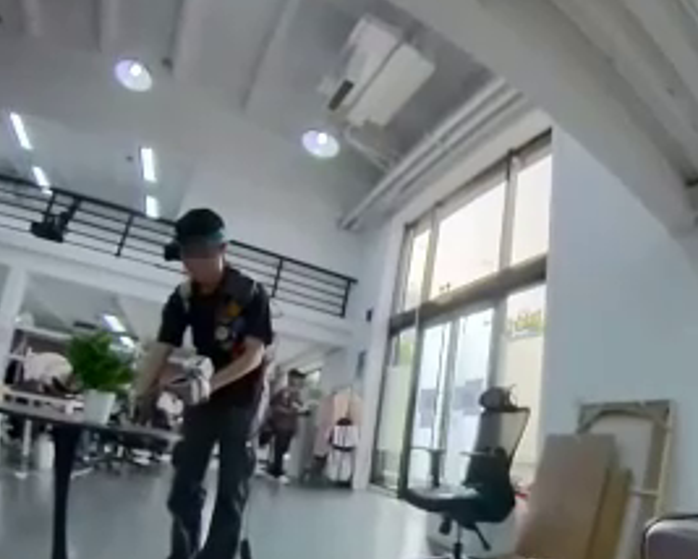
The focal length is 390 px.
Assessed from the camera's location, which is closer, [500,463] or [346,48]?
[500,463]

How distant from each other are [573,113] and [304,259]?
16.935 ft

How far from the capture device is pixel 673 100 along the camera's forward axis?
1.535 metres

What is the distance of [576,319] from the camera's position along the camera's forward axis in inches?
99.30

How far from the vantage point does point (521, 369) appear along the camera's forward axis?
3.203 meters

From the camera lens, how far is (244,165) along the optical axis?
6437 mm

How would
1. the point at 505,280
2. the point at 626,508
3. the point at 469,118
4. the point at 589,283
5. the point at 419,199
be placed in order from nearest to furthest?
the point at 626,508 < the point at 589,283 < the point at 505,280 < the point at 469,118 < the point at 419,199

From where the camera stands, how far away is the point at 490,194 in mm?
4734

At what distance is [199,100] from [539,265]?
5.538 meters

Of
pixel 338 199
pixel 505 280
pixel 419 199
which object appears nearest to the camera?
pixel 505 280

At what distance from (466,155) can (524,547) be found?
436.6 cm

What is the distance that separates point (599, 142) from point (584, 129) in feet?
0.381

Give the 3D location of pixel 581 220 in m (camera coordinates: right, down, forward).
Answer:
(1.779, -0.548, 2.808)

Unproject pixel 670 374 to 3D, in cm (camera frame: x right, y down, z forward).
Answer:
(181.8, 47.6, 171.9)

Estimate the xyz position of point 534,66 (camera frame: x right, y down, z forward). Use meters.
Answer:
(0.683, -0.909, 1.469)

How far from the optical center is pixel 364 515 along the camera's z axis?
3.177 metres

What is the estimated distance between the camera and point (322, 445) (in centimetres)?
475.5

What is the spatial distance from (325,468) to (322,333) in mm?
2025

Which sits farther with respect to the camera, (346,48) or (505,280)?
(346,48)

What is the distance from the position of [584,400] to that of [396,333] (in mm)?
3412

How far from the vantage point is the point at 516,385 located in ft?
10.453

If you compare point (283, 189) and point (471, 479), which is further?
point (283, 189)

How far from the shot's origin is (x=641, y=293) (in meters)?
2.101
